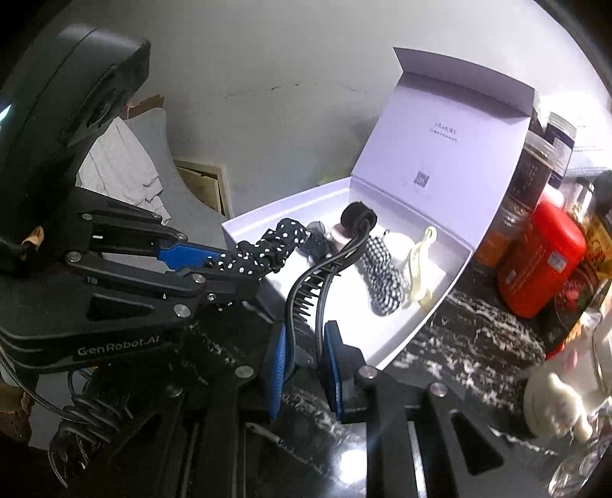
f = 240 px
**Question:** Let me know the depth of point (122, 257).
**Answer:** ~58.7cm.

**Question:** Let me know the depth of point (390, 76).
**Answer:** ~32.6cm.

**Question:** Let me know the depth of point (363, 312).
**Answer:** ~24.6cm.

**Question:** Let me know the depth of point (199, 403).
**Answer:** ~6.3cm.

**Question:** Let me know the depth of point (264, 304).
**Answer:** ~24.6cm.

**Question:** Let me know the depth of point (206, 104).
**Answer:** ~61.1cm.

